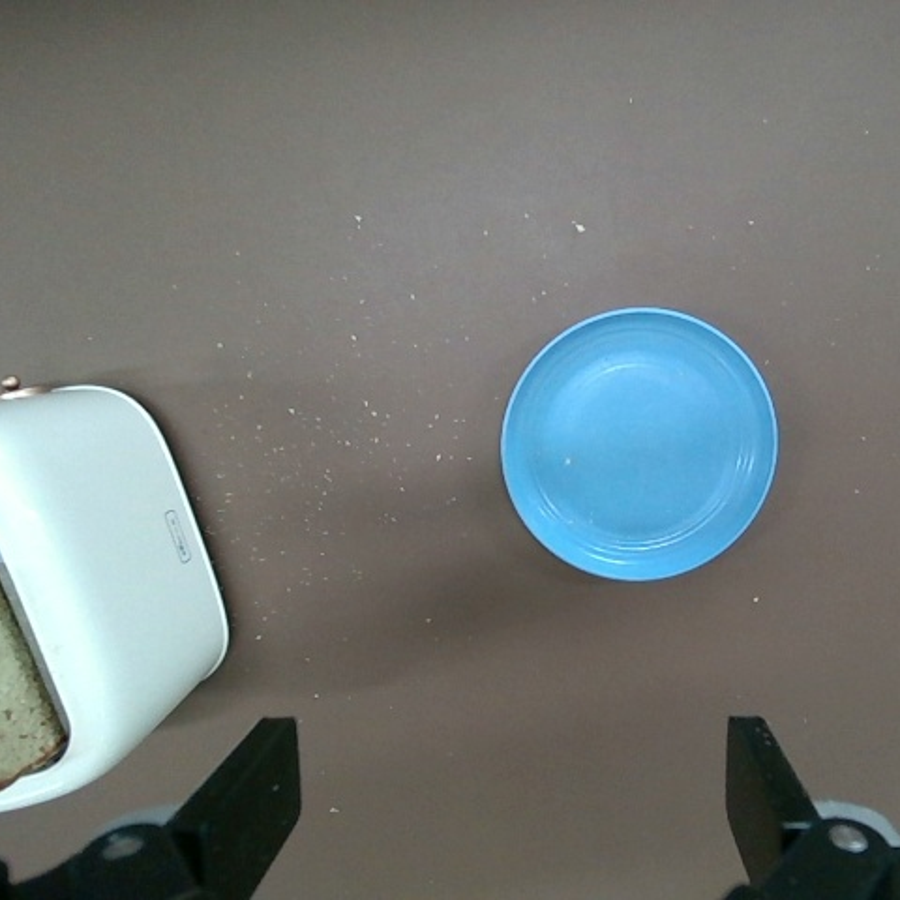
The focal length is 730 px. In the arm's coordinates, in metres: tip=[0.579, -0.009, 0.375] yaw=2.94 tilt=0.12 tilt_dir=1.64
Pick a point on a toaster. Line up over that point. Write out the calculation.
Toaster: at (70, 492)
Where the gripper would land: (530, 441)
Offset right in the picture ≈ -0.255 m
Offset up in the picture ≈ 0.000 m
Picture right, in the arm's axes = (cos(yaw), sin(yaw)) = (cos(2.94), sin(2.94)) = (-0.980, 0.200)
Picture up, in the arm's axes = (-sin(yaw), cos(yaw)) = (-0.200, -0.980)
Move = offset right * picture right + offset up * picture up = -0.255 * (-0.980, 0.200) + 0.000 * (-0.200, -0.980) = (0.250, -0.051) m
Goal = tip + move = (0.579, -0.009) + (0.250, -0.051) = (0.829, -0.060) m
Length of the move = sqrt(0.250^2 + (-0.051)^2) = 0.255 m
Lined up to begin with (within 0.02 m)? 0.255 >= 0.02, so no
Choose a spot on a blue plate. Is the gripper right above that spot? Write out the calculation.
Blue plate: at (640, 420)
Where the gripper would land: (530, 441)
Offset right in the picture ≈ 0.080 m
Offset up in the picture ≈ 0.011 m
Picture right, in the arm's axes = (cos(yaw), sin(yaw)) = (cos(2.94), sin(2.94)) = (-0.980, 0.200)
Picture up, in the arm's axes = (-sin(yaw), cos(yaw)) = (-0.200, -0.980)
Move = offset right * picture right + offset up * picture up = 0.080 * (-0.980, 0.200) + 0.011 * (-0.200, -0.980) = (-0.081, 0.005) m
Goal = tip + move = (0.579, -0.009) + (-0.081, 0.005) = (0.498, -0.004) m
Length of the move = sqrt((-0.081)^2 + 0.005^2) = 0.081 m
Lined up (within 0.02 m)? 0.081 >= 0.02, so no
